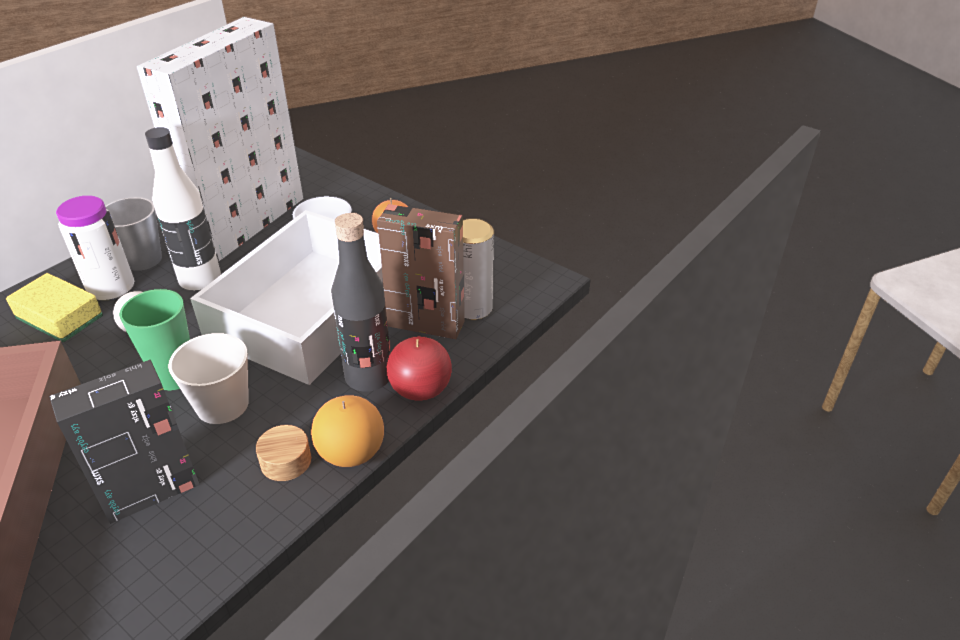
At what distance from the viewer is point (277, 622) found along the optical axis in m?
1.74

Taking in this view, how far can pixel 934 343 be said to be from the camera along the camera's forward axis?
2441mm

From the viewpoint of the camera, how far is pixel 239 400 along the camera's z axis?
91.8cm

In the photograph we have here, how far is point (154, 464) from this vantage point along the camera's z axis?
0.81m

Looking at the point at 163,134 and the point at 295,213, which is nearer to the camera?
the point at 163,134

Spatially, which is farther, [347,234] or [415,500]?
[347,234]

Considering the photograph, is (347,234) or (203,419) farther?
(203,419)

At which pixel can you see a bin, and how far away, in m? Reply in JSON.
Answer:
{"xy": [283, 298], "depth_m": 1.101}

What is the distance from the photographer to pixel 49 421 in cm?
86.9

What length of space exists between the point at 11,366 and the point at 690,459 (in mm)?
832

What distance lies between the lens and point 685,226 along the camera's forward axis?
2.94 m

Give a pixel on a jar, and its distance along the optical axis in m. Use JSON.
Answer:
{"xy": [95, 247], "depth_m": 1.041}

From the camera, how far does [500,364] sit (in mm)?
1020

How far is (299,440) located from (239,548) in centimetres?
12.9

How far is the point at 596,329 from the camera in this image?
58.8 centimetres

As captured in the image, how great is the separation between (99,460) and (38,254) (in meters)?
0.69

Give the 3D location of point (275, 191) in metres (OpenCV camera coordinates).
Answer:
(-0.322, -0.202, 1.235)

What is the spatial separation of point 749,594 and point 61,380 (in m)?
1.52

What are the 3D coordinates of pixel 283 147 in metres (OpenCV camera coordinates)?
(-0.305, -0.268, 1.219)
